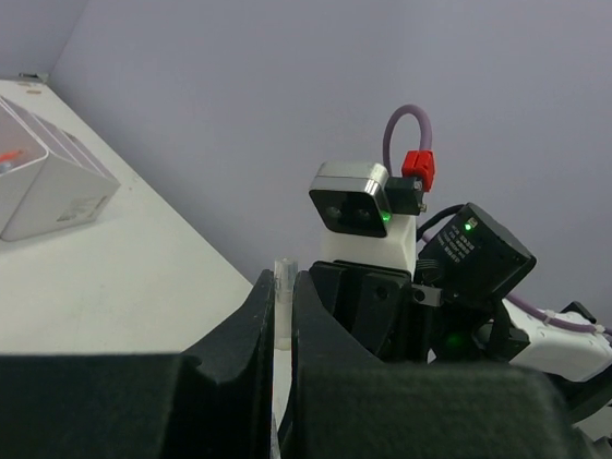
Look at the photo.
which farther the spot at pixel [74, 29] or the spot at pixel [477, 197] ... the spot at pixel [74, 29]
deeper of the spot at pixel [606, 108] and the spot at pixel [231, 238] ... the spot at pixel [231, 238]
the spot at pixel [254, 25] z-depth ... 27.6 in
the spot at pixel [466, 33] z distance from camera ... 24.5 in
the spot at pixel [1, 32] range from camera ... 26.7 in
